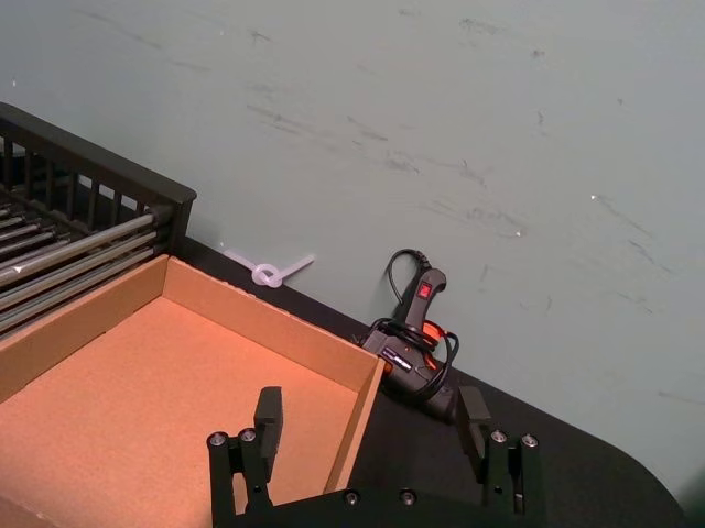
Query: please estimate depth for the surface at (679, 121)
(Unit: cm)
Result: 30.9 centimeters
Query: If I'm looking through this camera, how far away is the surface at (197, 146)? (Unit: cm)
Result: 43.4 centimeters
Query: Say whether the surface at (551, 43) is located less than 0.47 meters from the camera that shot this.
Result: Yes
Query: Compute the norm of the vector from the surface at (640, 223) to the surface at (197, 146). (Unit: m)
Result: 0.404 meters
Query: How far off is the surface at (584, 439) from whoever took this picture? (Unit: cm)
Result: 40.8 centimeters
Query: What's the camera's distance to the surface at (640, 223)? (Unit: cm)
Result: 33.9 centimeters
